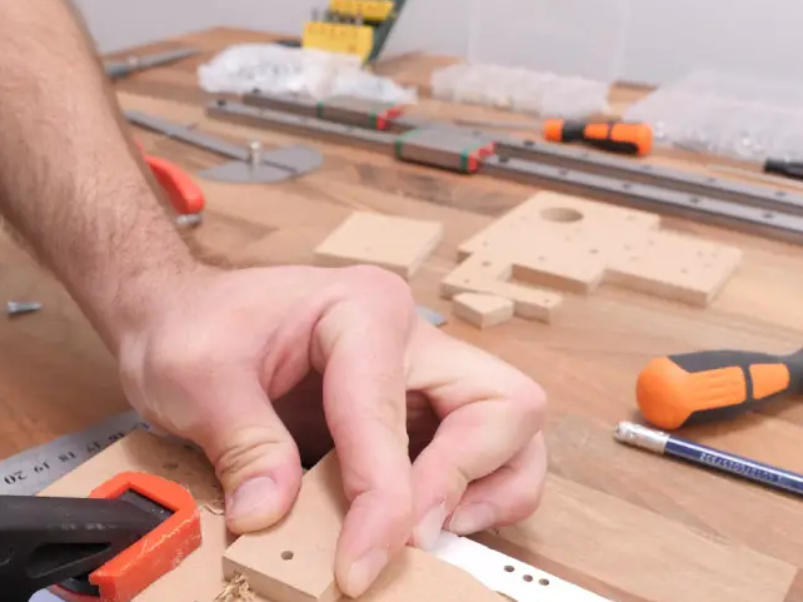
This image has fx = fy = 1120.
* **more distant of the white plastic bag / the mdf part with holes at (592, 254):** white plastic bag
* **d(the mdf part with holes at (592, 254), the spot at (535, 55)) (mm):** 437
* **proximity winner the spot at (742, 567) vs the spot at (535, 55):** spot at (742, 567)
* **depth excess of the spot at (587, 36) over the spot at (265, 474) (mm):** 561
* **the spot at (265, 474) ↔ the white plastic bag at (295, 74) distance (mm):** 590
